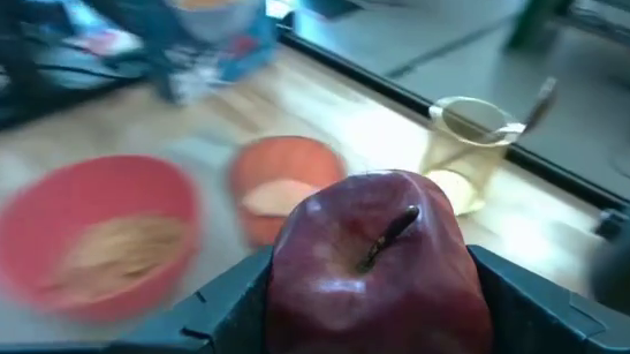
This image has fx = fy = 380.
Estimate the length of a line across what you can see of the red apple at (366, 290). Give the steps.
Physical size ≈ 4.9 cm
Edge pixels: (268, 290), (480, 290)
Size in pixels = 480 − 268 = 212 px
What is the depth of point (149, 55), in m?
0.464
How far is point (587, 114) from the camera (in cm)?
214.6
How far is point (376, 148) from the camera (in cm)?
48.4
